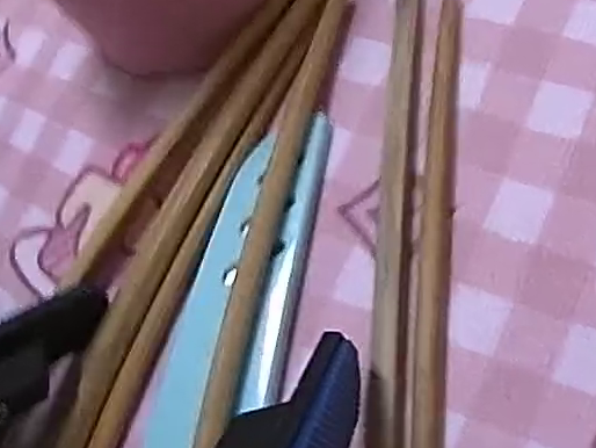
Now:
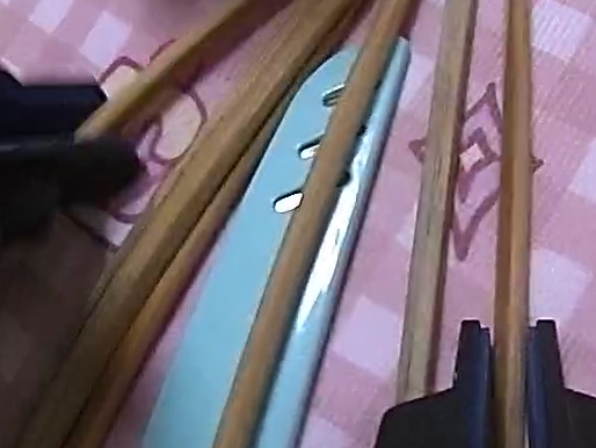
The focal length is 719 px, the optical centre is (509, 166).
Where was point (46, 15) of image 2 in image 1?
[23, 137]
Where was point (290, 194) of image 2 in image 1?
[231, 268]
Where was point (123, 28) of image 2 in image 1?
[87, 141]
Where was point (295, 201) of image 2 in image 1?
[234, 274]
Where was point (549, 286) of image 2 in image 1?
[471, 319]
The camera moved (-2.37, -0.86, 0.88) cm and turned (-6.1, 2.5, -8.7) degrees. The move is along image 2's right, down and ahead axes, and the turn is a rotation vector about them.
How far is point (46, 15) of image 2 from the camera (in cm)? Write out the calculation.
Match in image 1: (23, 137)
Lens distortion: too large to triangulate
Depth ≈ 15.8 cm
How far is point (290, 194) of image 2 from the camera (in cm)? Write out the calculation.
Match in image 1: (231, 268)
Lens distortion: too large to triangulate
Depth ≈ 13.5 cm
